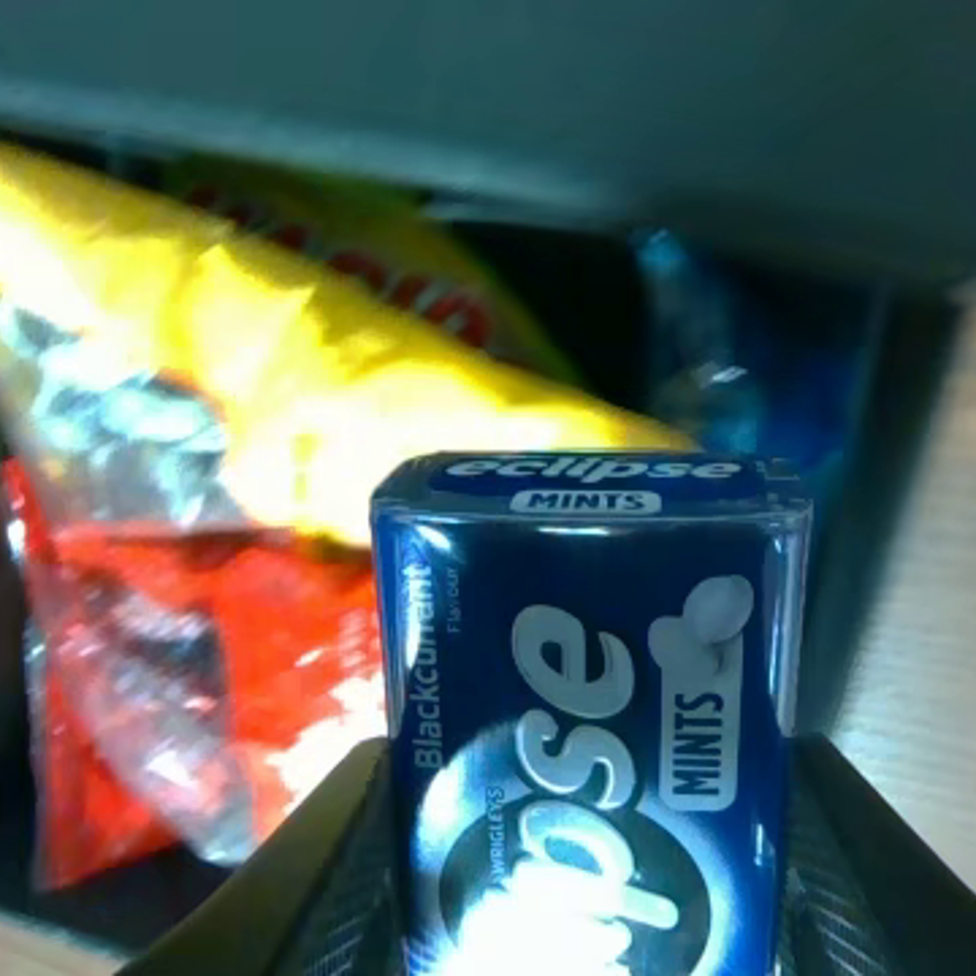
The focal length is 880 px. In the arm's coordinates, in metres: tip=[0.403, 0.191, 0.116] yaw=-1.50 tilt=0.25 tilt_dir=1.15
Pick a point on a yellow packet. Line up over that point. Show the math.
Yellow packet: pixel (218, 389)
Where the gripper would land: (572, 807)
Gap right in the picture ≈ -0.075 m
Gap up in the picture ≈ 0.031 m
Picture right, in the arm's axes = (cos(yaw), sin(yaw)) = (cos(-1.50), sin(-1.50)) = (0.071, -0.997)
Picture up, in the arm's axes = (-sin(yaw), cos(yaw)) = (0.997, 0.071)
Move = gap right × picture right + gap up × picture up = -0.075 × (0.071, -0.997) + 0.031 × (0.997, 0.071) = (0.026, 0.077) m
New position = tip + move = (0.403, 0.191) + (0.026, 0.077) = (0.429, 0.268) m
Distance to move = √(0.026² + 0.077²) = 0.081 m
Lined up to begin with (within 0.02 m)? 0.081 ≥ 0.02, so no
